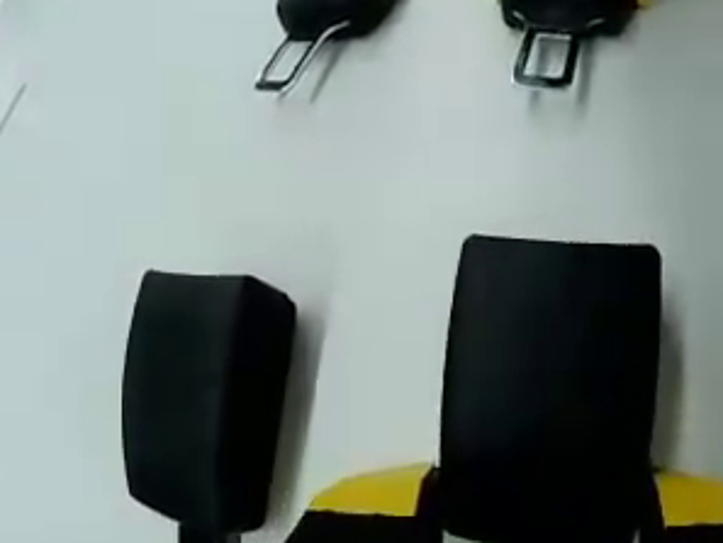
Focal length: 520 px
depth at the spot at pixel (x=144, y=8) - 33 centimeters
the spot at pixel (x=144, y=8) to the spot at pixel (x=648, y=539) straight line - 41 centimeters
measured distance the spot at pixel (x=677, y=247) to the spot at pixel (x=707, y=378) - 4 centimeters
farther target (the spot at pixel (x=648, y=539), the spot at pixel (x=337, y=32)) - The spot at pixel (x=337, y=32)
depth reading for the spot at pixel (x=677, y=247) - 13 centimeters
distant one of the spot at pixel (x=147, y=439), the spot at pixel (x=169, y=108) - The spot at pixel (x=169, y=108)
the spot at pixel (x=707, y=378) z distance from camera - 12 centimeters
